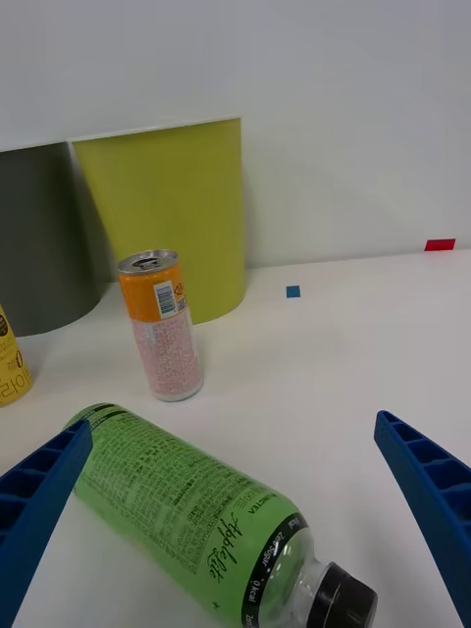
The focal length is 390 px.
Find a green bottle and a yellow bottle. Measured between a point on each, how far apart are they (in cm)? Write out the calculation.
Green bottle: pixel (237, 548), depth: about 17.4 cm
Yellow bottle: pixel (15, 376), depth: about 38.5 cm
Gap across the image: about 22.7 cm
Depth gap = 38.5 - 17.4 = 21.1 cm
Straight-line distance = sqrt(gap across the image^2 + depth gap^2) = sqrt(22.7^2 + 21.1^2) = 31.0 cm
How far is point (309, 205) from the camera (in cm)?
58.7
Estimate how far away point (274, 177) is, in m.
0.57
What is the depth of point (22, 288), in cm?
48.3
